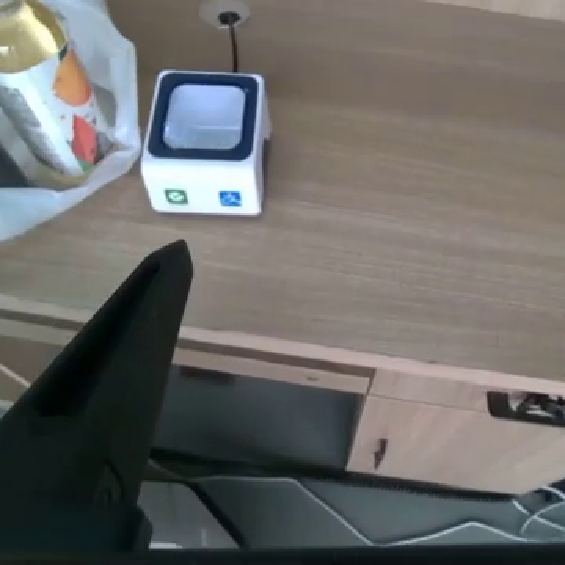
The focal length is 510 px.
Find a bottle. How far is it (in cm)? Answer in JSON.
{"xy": [8, 30], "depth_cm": 34.6}
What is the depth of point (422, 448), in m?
0.73
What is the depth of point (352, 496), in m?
1.07
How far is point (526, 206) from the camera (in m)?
0.49
